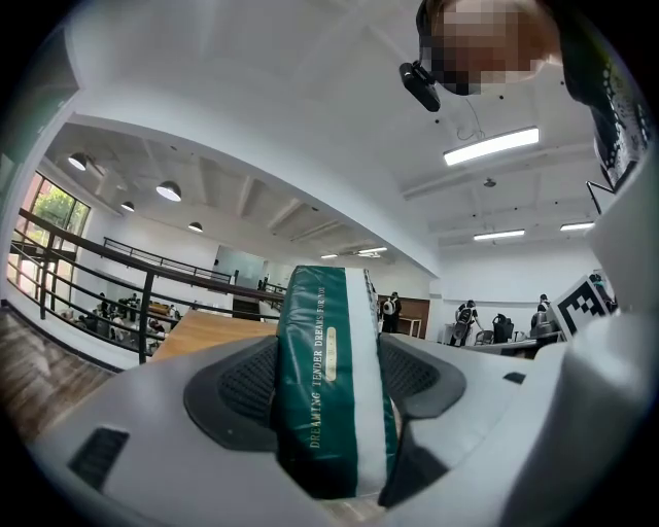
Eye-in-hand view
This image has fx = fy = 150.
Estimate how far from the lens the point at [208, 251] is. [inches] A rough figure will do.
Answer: Around 208 inches.
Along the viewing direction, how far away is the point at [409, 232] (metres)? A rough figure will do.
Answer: I'd estimate 3.12 metres.
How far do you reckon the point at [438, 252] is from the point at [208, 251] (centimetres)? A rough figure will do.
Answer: Just about 828 centimetres.
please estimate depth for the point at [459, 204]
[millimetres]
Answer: It's about 2872 millimetres away.
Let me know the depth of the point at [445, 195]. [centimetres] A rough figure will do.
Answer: Maybe 280 centimetres.
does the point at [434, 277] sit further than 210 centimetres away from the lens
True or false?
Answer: True
